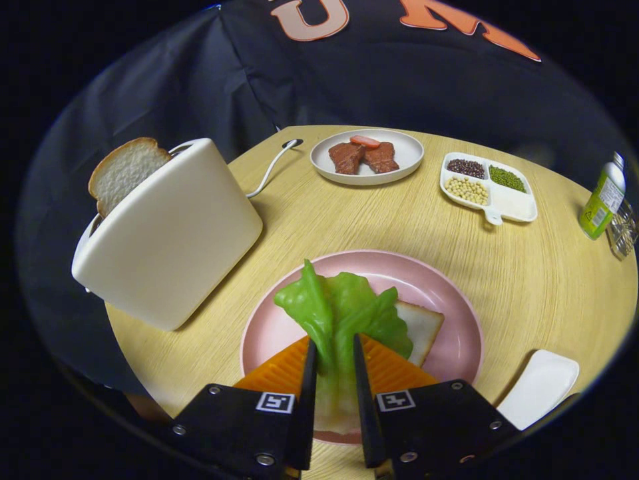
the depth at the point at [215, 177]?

7.7 inches

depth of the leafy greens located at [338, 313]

5.6 inches

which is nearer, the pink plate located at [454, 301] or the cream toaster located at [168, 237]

The pink plate

